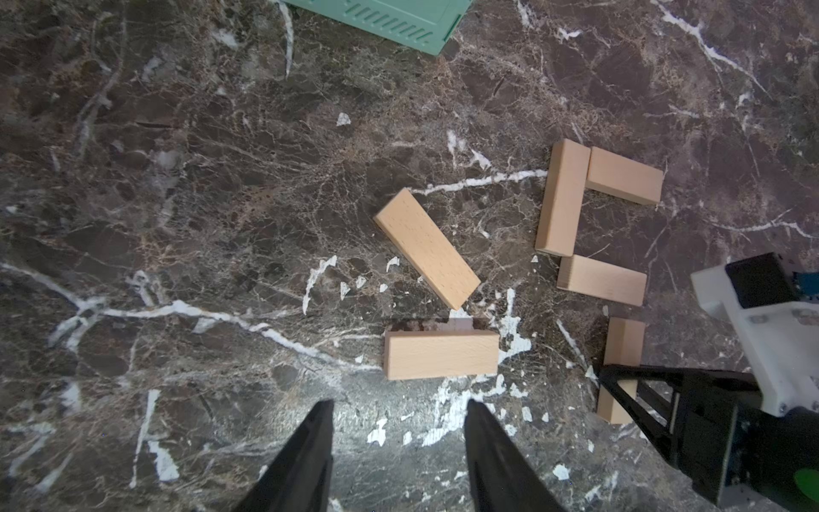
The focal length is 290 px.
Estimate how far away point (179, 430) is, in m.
0.178
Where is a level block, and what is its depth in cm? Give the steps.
Pixel: (440, 355)
Edge pixels: (440, 330), (442, 377)
Apparent size = sqrt((442 - 440)^2 + (377 - 330)^2) = 47 px
Actual size ≈ 3.3 cm
Distance = focal length * actual size / apparent size = 290 * 3.3 / 47 = 20.4 cm
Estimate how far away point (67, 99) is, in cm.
15.9
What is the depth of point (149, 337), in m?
0.172
